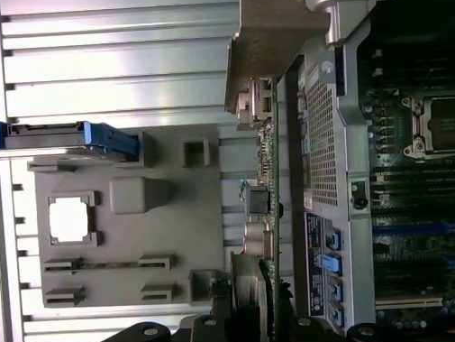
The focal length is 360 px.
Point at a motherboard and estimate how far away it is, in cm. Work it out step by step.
Position in the image: (441, 101)
Endpoints: (438, 43), (444, 316)
Size in the image = √((444 - 438)² + (316 - 43)²) = 273 px
Actual size ≈ 30.7 cm
Depth = focal length × actual size / size in the image = 360 × 30.7 / 273 = 40.5 cm
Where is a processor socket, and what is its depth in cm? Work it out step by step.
Position in the image: (449, 119)
Endpoints: (444, 91), (448, 156)
Size in the image = √((448 - 444)² + (156 - 91)²) = 65 px
Actual size ≈ 7.3 cm
Depth = focal length × actual size / size in the image = 360 × 7.3 / 65 = 40.4 cm
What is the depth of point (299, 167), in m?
0.401
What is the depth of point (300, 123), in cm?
39.7
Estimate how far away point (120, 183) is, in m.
0.276
